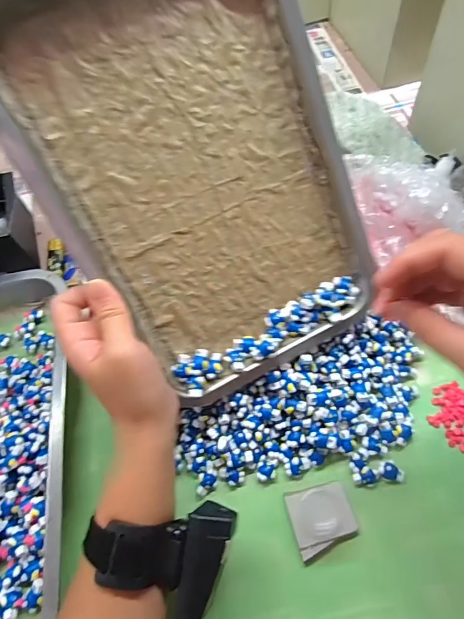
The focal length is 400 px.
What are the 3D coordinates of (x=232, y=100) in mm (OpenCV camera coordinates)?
(1, -152, 289)

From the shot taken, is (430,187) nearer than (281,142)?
No

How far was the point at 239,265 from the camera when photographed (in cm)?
33.0

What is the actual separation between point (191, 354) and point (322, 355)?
0.120 meters

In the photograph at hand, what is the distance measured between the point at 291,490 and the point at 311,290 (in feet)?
0.569

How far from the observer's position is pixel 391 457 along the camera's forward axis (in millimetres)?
349

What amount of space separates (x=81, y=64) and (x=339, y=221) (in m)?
0.216

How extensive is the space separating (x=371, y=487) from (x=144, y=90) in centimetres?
35.4

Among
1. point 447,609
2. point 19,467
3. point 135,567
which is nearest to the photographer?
point 135,567

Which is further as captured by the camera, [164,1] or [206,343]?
[206,343]

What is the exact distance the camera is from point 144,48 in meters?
0.265

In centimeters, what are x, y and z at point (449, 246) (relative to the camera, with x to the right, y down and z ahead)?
(11.4, -3.3, 20.3)

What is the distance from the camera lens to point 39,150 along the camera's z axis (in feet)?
0.863

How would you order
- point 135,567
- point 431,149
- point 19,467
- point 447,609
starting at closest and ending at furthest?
point 135,567 < point 447,609 < point 19,467 < point 431,149

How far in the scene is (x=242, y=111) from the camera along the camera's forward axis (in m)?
0.294

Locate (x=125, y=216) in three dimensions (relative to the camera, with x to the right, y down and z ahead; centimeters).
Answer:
(-7.7, -6.8, 29.7)

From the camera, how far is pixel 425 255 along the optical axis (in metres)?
0.209

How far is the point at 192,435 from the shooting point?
36.4 cm

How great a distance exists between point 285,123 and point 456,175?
0.246 m

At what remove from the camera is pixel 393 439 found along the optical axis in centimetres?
34.7

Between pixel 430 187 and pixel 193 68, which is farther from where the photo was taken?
pixel 430 187

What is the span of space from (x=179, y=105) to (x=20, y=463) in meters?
0.317

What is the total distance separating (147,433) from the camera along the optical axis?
0.880ft
